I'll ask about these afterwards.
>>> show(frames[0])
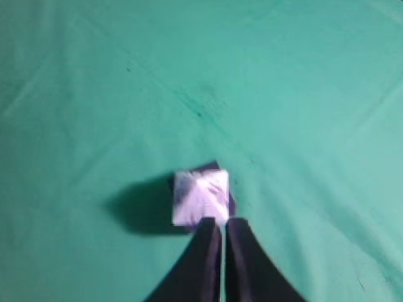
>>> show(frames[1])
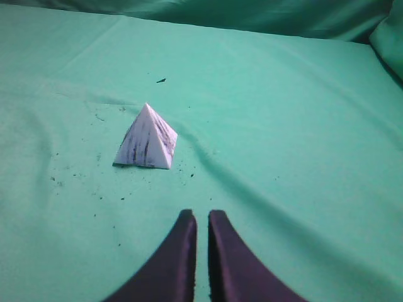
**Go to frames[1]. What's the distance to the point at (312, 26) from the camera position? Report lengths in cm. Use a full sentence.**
Looking through the camera, the point at (312, 26) is about 63.4 cm away.

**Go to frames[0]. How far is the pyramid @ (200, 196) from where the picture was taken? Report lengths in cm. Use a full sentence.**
The pyramid @ (200, 196) appears at a camera distance of 42.1 cm.

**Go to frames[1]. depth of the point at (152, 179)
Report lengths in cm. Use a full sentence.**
The point at (152, 179) appears at a camera distance of 30.7 cm.

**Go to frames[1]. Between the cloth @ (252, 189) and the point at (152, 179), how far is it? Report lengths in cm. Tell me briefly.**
Straight-line distance, the point at (152, 179) to the cloth @ (252, 189): 9.9 cm.

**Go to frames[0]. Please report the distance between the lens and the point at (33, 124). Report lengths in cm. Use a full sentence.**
Relative to the camera, the point at (33, 124) sits at a depth of 56.7 cm.

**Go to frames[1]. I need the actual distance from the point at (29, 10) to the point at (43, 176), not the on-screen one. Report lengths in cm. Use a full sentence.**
The point at (29, 10) and the point at (43, 176) sit about 56.6 cm from each other.

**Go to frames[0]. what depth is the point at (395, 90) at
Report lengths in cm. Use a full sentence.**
Looking through the camera, the point at (395, 90) is about 54.1 cm away.

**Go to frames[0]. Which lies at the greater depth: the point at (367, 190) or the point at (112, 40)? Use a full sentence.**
From the camera's viewpoint, the farther of the point at (367, 190) and the point at (112, 40) is the point at (112, 40).

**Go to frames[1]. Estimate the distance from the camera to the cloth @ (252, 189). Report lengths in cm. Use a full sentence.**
Looking through the camera, the cloth @ (252, 189) is about 30.1 cm away.

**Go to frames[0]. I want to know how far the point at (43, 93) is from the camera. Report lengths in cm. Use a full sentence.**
In camera coordinates, the point at (43, 93) has a depth of 58.4 cm.

